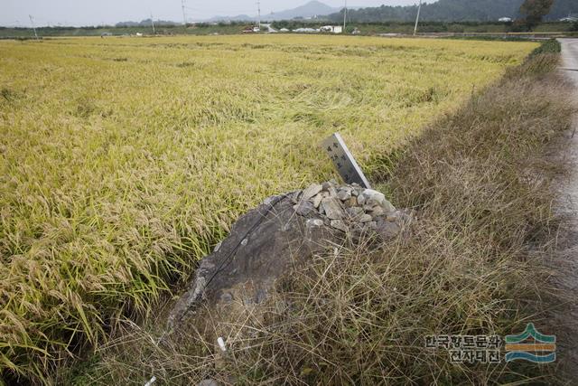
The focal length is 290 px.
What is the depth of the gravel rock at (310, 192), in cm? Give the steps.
Edges: (301, 199), (321, 184)
Physical span ≈ 17.5 cm
Span in the image = √((321 − 301)² + (199 − 184)²) = 25 px
Distance = focal length × physical span ÷ span in the image = 290 × 17.5 ÷ 25 = 203.0 cm
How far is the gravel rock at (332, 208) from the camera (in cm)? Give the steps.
Edges: (327, 197), (336, 219)
Physical span ≈ 15.7 cm
Span in the image = √((336 − 327)² + (219 − 197)²) = 24 px
Distance = focal length × physical span ÷ span in the image = 290 × 15.7 ÷ 24 = 189.7 cm
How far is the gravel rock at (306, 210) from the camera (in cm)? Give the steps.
Edges: (294, 210), (316, 208)
Physical span ≈ 14.5 cm
Span in the image = √((316 − 294)² + (210 − 208)²) = 22 px
Distance = focal length × physical span ÷ span in the image = 290 × 14.5 ÷ 22 = 191.1 cm
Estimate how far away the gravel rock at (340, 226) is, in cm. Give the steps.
Edges: (330, 221), (348, 228)
Physical span ≈ 12.6 cm
Span in the image = √((348 − 330)² + (228 − 221)²) = 19 px
Distance = focal length × physical span ÷ span in the image = 290 × 12.6 ÷ 19 = 192.3 cm
